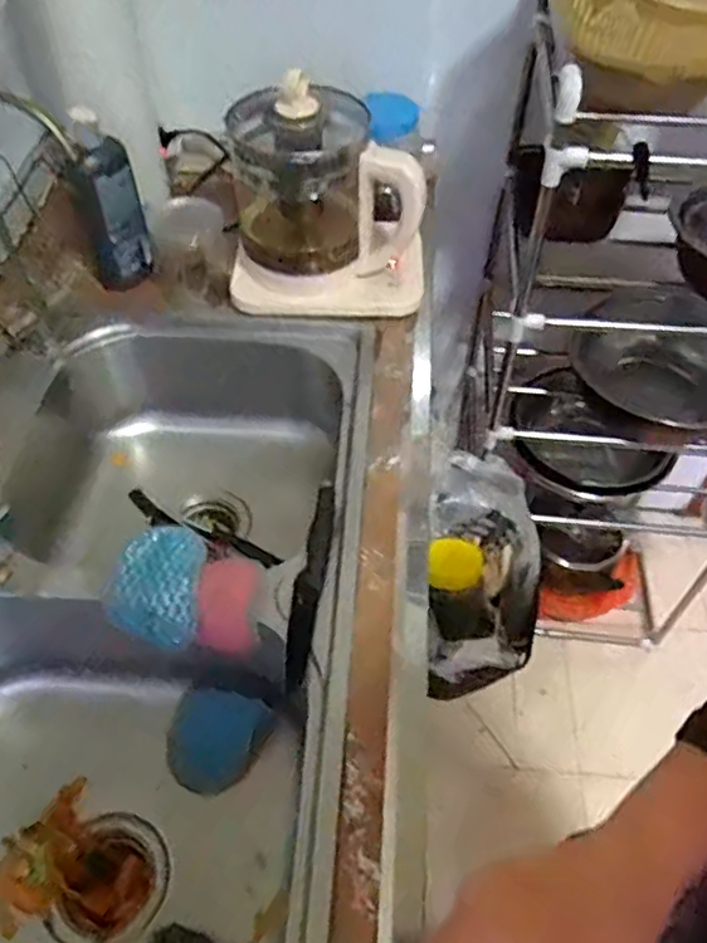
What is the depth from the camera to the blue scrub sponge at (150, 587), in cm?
65.4
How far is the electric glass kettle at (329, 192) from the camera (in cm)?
82.0
